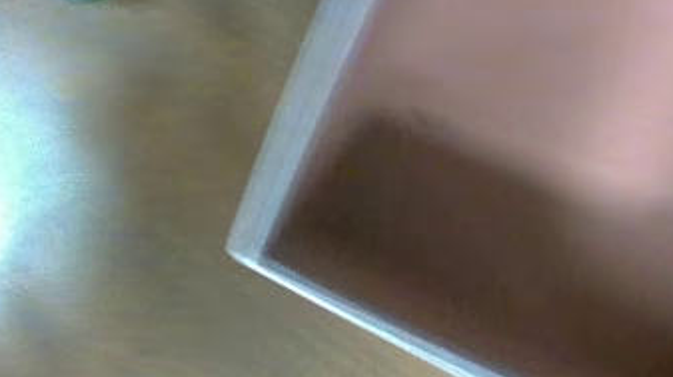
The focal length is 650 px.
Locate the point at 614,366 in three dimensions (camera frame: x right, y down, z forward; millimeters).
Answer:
(131, 84, 287)

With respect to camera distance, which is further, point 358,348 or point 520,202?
point 358,348

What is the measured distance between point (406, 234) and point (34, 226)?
190mm

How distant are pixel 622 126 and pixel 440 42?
0.303 feet

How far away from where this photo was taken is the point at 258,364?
1.081 ft

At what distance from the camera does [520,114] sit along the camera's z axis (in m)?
0.292

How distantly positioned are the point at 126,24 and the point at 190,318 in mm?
147

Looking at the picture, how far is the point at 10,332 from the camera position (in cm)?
36.0

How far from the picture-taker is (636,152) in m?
0.280

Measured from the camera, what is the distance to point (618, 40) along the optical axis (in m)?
0.280

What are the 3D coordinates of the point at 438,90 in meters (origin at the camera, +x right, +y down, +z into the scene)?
(0.048, -0.046, 0.301)

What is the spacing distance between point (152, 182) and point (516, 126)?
0.590 ft

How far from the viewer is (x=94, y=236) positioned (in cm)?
34.6

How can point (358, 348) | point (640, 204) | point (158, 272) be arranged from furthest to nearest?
point (158, 272) → point (358, 348) → point (640, 204)

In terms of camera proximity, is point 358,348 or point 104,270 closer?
point 358,348

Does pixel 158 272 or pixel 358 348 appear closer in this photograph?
pixel 358 348

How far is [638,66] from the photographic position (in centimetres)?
27.9

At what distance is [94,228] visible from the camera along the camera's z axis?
0.346 metres

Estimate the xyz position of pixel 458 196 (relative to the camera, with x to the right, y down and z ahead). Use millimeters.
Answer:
(58, 4, 301)

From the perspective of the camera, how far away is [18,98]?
0.352 metres

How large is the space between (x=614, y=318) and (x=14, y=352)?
303 mm

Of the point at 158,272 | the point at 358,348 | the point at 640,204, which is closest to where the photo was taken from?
the point at 640,204

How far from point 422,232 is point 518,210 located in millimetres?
46
